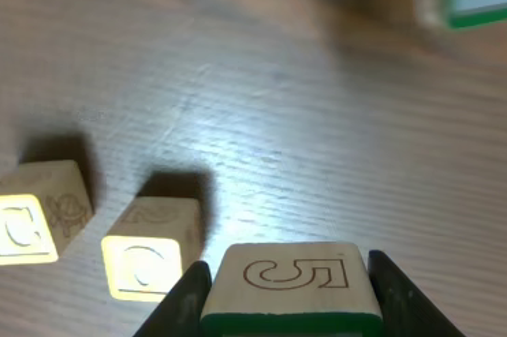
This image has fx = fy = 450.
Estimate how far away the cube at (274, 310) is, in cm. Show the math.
Physical span ≈ 2.9 cm
Opposite edges: (204, 310), (379, 310)
Span in pixels = 379 - 204 = 175 px
Depth = focal length · physical span / span in pixels = 450 · 2.9 / 175 = 7.5 cm
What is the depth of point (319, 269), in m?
0.08
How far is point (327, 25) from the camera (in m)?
0.16
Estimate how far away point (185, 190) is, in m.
0.19
